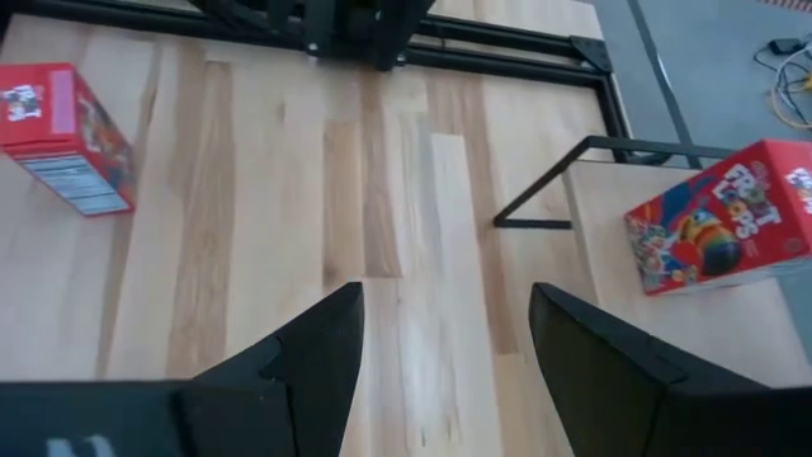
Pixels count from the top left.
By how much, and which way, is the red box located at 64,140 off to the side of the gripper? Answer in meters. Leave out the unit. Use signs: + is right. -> -0.253
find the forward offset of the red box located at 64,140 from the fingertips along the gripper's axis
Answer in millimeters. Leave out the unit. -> 192
